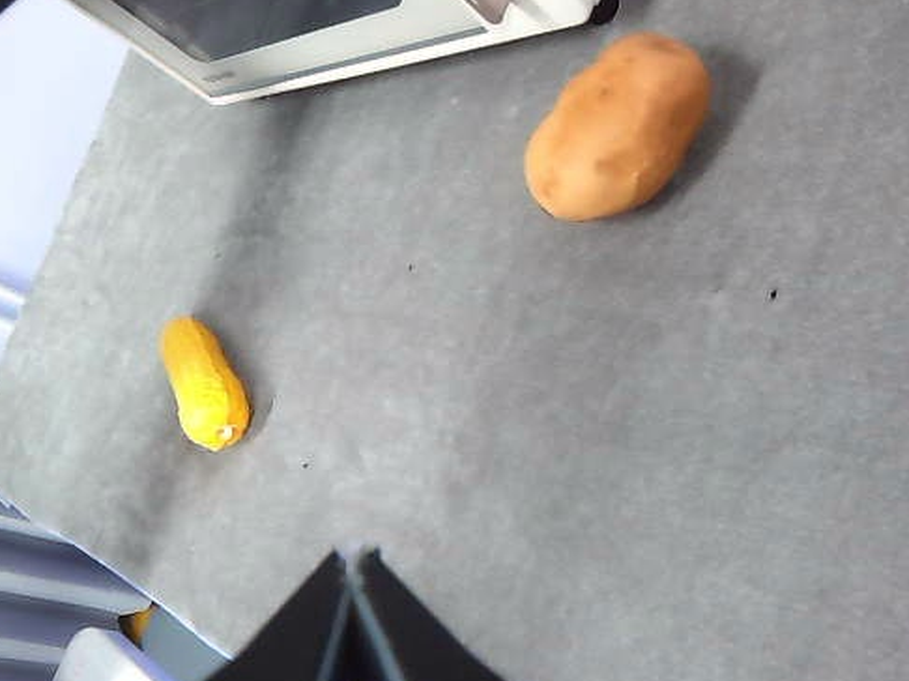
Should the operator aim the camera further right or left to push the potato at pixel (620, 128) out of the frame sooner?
Left.
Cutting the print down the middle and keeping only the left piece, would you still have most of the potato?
No.
